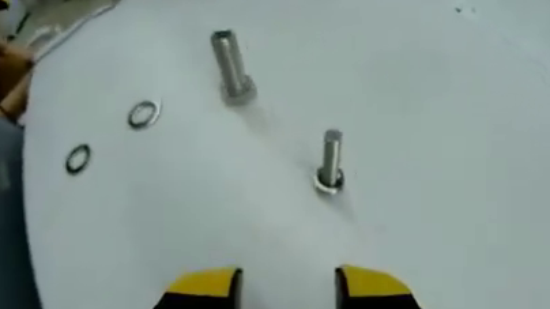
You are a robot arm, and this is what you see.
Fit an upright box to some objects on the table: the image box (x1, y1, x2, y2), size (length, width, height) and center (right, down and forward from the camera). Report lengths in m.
- silver metal bolt: [314, 129, 343, 195]; [0.016, 0.010, 0.057]; [0.033, 0.008, 0.171] m

